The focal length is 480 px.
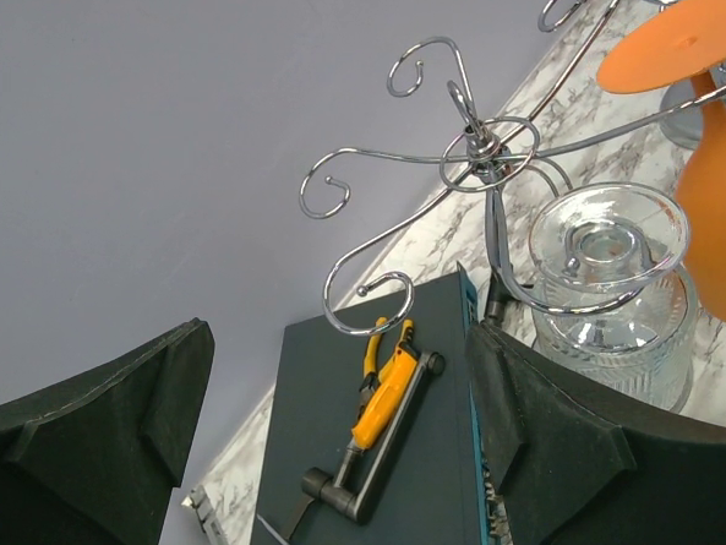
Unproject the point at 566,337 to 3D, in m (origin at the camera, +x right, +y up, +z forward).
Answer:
(0.090, -0.029, 0.213)

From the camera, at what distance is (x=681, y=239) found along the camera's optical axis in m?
0.18

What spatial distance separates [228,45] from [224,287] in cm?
30.3

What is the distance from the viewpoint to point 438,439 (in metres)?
0.50

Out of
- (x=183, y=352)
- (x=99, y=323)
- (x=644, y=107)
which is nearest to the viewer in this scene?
(x=183, y=352)

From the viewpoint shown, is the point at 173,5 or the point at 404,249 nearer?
the point at 173,5

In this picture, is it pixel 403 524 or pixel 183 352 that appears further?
pixel 403 524

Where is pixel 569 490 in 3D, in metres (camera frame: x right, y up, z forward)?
(0.034, -0.036, 0.078)

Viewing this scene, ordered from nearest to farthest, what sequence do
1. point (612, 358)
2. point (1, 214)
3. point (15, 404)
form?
point (15, 404), point (612, 358), point (1, 214)

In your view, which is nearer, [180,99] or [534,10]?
[180,99]

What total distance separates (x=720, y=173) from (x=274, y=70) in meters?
0.49

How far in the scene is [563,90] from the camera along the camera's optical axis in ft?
2.41

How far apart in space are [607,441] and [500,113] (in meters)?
0.81

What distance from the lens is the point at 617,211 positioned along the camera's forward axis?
19.1cm

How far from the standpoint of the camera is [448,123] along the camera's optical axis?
760mm

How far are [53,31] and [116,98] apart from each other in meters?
0.08

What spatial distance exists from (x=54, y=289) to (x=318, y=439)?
1.152ft

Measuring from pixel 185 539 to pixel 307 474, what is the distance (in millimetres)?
281

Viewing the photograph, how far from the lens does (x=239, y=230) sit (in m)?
0.64

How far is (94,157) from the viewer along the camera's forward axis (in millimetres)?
514

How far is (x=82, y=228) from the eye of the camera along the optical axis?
1.745ft

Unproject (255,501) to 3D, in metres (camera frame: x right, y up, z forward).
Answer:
(-0.146, -0.310, 0.645)

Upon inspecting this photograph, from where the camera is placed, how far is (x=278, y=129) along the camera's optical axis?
616mm
